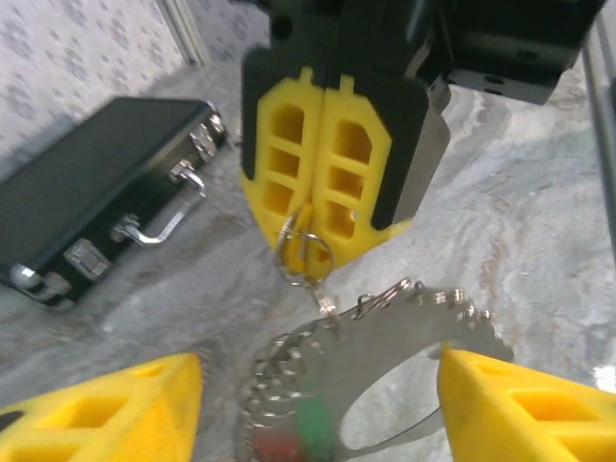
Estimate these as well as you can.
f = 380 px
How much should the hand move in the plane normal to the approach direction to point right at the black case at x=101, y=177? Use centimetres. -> left: 23.6 centimeters, down: 5.2 centimeters
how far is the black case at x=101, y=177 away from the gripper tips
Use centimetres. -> 40.5 centimeters
